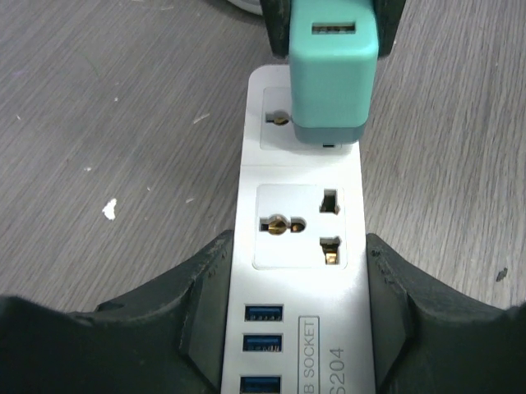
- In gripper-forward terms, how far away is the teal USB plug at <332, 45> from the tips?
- 1.4 cm
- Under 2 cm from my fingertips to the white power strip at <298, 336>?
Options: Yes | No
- No
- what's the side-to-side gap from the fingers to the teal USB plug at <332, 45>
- 1.0 cm to the right
